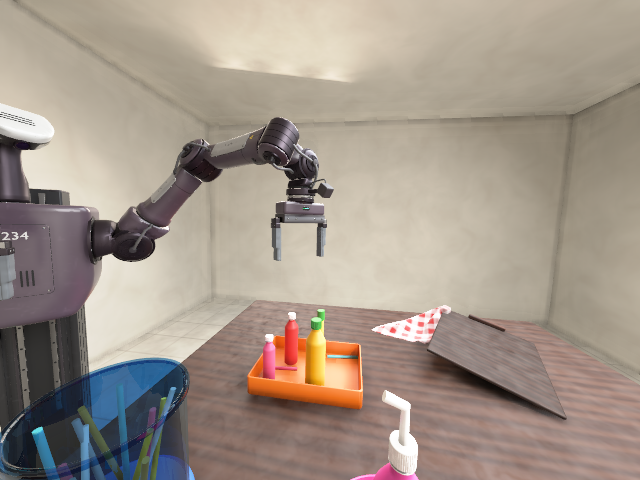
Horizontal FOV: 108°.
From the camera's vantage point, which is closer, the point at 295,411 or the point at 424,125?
the point at 295,411

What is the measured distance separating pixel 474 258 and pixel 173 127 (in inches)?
151.38

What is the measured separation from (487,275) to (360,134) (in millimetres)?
2349

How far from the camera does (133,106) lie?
6.941ft

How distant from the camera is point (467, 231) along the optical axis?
283.7 cm

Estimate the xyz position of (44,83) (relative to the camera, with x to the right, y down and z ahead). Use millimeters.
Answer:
(-1797, -1021, 1511)

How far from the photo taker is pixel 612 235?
213.9cm

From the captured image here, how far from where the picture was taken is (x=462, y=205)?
281.9 centimetres

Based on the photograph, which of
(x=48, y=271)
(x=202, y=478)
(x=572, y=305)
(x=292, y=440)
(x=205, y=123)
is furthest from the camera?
(x=205, y=123)

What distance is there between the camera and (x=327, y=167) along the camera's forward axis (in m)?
3.01

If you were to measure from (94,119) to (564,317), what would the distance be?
4.90 metres

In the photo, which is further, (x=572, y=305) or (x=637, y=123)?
(x=572, y=305)

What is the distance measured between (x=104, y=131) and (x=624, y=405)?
3.14 m

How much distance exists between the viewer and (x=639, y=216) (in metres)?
1.94

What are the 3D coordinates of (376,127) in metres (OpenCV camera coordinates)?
(0.703, -1.399, 2.881)

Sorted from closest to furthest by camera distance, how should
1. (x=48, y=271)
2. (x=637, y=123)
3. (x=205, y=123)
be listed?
(x=48, y=271)
(x=637, y=123)
(x=205, y=123)

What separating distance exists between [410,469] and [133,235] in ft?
2.44

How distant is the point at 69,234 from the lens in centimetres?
54.7

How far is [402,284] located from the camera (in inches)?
118.34

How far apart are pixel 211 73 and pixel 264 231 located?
179.8cm

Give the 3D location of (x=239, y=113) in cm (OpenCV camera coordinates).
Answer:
(-96.6, -151.8, 278.1)

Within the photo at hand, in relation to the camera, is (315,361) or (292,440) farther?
(315,361)

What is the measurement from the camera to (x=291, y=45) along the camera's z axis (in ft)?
5.44
